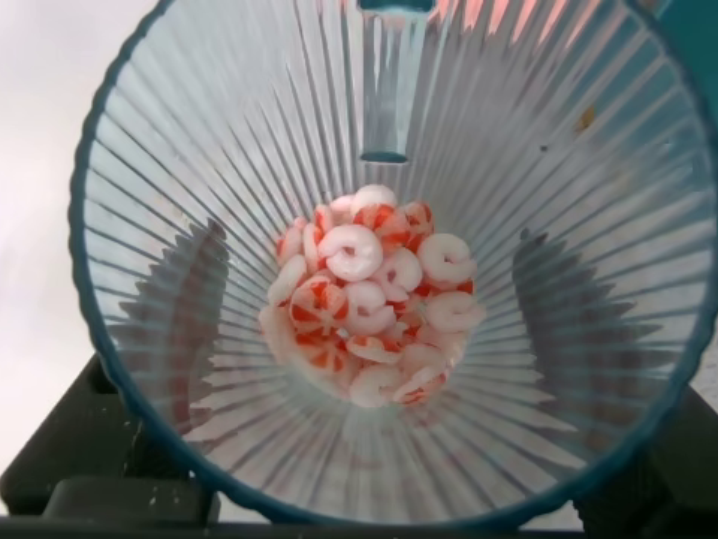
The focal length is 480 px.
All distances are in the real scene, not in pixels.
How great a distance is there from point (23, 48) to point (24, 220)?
5.98 inches

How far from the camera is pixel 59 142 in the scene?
37.9 cm

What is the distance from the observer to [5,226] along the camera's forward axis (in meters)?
0.384

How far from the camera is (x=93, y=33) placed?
15.07 inches

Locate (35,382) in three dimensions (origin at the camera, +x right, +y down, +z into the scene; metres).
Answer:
(-0.270, 0.094, 0.382)

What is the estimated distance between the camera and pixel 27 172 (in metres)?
0.383

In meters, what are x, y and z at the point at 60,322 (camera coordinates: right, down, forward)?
(-0.243, 0.043, 0.374)

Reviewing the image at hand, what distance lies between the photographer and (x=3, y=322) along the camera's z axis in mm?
382

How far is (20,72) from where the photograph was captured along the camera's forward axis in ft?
1.287

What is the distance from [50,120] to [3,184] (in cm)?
6.9

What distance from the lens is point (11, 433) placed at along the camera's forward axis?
15.43 inches

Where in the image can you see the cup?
(401, 262)

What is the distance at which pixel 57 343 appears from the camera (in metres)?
0.376

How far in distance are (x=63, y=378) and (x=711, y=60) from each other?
0.473 meters
